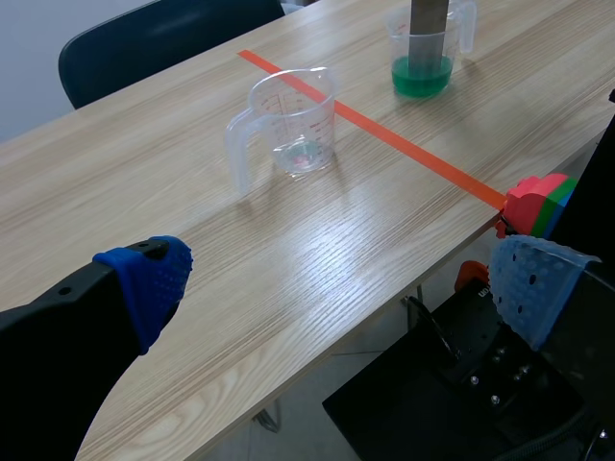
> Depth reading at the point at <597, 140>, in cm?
40.7 centimetres
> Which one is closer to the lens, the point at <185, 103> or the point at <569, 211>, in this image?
the point at <569, 211>
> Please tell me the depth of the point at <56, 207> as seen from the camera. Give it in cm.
46.1 centimetres
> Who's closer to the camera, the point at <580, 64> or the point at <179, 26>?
the point at <580, 64>
